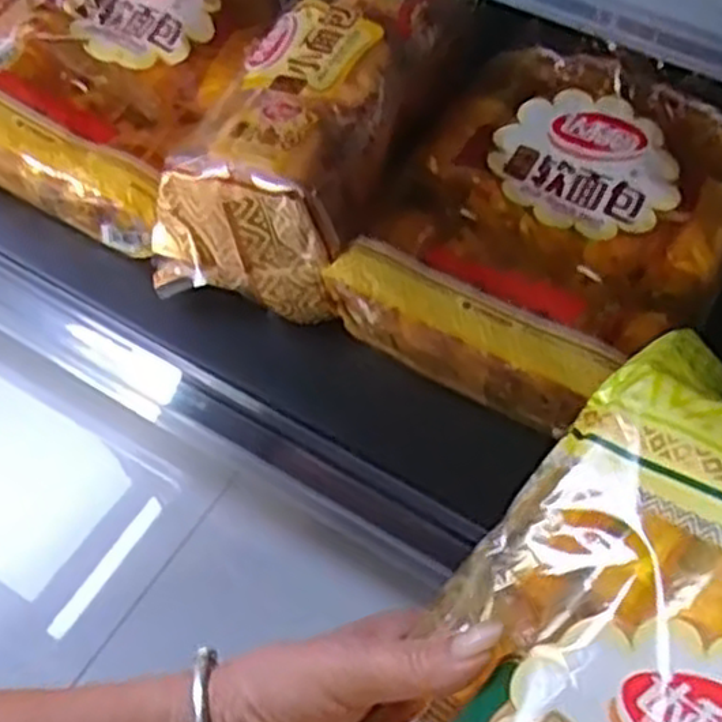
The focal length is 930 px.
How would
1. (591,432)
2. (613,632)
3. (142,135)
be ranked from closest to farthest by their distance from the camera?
(613,632) → (591,432) → (142,135)

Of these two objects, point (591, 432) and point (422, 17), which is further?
point (422, 17)

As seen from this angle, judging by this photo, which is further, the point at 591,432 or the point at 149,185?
the point at 149,185

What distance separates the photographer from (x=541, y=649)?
327 millimetres

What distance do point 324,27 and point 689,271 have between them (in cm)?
24.9

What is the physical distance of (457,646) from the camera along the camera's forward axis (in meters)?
0.33

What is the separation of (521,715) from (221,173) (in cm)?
32.9

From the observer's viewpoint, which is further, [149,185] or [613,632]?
[149,185]

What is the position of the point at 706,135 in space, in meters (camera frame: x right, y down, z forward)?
(0.199, -0.130, 0.542)

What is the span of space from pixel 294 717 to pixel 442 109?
1.293ft

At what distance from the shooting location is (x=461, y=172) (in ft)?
1.77

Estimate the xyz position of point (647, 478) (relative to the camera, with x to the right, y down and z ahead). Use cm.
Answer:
(10.4, 4.3, 34.2)

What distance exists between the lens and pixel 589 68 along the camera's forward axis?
0.57m

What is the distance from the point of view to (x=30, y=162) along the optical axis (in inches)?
21.73

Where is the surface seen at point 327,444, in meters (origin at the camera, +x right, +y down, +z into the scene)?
(-0.020, 0.049, 0.545)

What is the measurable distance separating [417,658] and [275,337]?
0.918 feet

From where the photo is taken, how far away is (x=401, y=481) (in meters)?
0.54

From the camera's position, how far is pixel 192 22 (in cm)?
57.7

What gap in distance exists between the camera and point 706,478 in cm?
32.7

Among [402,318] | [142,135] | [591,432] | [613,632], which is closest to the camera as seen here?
[613,632]

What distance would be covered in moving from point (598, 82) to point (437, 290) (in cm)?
17.6

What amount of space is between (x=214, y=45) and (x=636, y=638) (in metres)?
0.45

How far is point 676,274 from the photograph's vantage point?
20.11 inches
